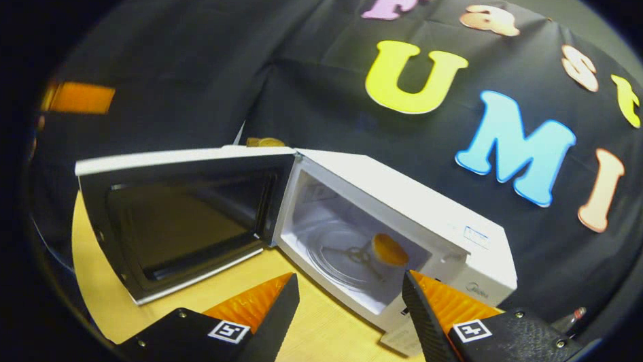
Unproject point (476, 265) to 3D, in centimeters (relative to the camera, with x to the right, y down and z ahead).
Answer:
(16.2, 10.3, 17.0)

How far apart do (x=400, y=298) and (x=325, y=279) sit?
0.148 m

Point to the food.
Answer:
[389,251]

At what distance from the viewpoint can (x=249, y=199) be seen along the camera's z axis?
348 mm

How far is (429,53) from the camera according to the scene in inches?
21.11

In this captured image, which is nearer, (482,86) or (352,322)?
(352,322)

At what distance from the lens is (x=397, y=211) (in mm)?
260

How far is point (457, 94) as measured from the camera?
1.677 feet

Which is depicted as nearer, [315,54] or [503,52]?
[503,52]

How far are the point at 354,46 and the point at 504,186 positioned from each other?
0.764m

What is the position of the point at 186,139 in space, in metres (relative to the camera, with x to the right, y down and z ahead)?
(-0.692, -0.240, 0.928)

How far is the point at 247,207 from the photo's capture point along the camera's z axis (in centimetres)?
35.4

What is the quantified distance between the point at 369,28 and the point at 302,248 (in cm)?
89.6

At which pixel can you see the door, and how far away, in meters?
(176, 219), 0.234 meters

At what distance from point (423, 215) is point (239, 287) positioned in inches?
12.97

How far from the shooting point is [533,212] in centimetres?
38.2

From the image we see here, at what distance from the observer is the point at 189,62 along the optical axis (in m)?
0.863

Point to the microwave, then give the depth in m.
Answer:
(391, 205), 0.269 m

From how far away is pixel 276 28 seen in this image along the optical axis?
2.665 ft
